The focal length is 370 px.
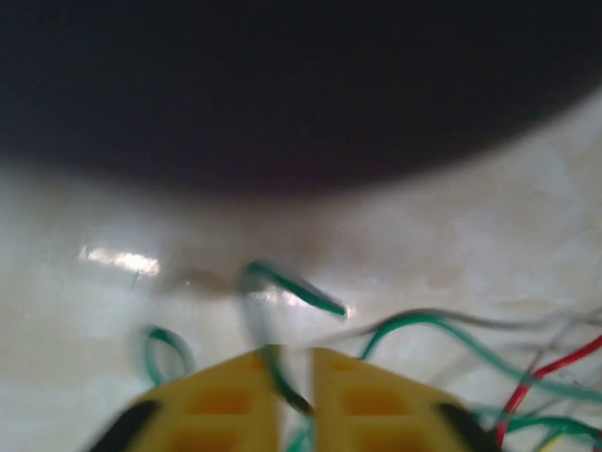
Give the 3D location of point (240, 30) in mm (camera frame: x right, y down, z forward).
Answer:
(-12, -45, 84)

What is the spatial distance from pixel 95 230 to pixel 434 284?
10.0cm

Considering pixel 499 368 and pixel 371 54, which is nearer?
pixel 371 54

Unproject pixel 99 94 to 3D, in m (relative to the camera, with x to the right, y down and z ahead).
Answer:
(-0.045, -0.031, 0.084)

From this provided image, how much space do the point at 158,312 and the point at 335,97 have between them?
7.7cm

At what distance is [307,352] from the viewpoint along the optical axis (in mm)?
121

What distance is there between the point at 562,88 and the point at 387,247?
6.4cm

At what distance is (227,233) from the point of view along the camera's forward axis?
10.1 cm

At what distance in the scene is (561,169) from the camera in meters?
0.109

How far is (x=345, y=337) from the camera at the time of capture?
4.75 inches

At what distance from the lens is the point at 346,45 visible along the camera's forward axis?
88mm

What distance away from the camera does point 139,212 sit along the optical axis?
0.311 ft

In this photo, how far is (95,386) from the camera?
114 millimetres

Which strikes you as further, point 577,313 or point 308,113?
point 577,313

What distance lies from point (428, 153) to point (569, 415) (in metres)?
0.138

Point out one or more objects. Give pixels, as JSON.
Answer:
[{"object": "green cable", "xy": [292, 287]}, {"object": "red cable", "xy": [546, 372]}]

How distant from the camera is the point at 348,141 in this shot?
0.097 meters

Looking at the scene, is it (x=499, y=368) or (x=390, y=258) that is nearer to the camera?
(x=390, y=258)
